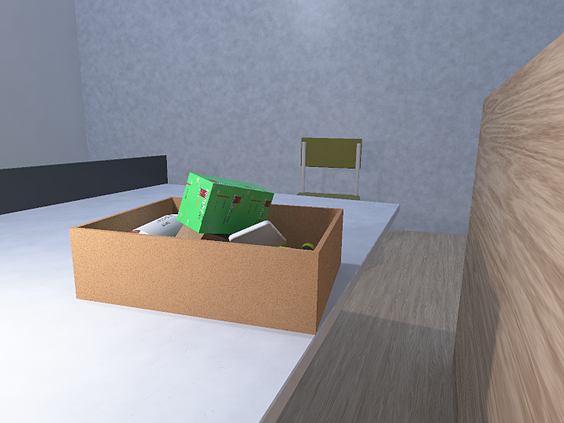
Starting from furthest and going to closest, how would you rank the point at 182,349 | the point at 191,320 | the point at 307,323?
the point at 191,320
the point at 307,323
the point at 182,349

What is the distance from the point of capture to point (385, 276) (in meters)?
2.44

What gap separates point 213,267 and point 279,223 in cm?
29.3

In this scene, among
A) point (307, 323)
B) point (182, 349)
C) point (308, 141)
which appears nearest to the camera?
point (182, 349)

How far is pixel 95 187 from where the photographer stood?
1522 mm

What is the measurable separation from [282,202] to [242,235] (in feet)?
2.69

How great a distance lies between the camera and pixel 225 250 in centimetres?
54.6

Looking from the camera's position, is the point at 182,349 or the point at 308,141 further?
the point at 308,141

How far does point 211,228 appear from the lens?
0.65 m

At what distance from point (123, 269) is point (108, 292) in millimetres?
53

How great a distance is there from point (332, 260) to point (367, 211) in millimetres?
718

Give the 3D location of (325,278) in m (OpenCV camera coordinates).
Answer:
(0.068, 0.104, 0.597)

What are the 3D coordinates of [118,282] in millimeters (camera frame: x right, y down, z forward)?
(-257, 112, 607)

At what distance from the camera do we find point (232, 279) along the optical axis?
1.810 feet

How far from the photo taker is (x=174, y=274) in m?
0.58

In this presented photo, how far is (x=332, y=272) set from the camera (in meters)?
0.67

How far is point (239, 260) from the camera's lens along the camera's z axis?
54.3 centimetres

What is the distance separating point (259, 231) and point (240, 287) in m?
0.14

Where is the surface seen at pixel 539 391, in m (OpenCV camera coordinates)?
(0.251, 0.175, 0.372)

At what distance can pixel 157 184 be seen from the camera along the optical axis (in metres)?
1.85

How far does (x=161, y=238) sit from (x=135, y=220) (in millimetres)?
222
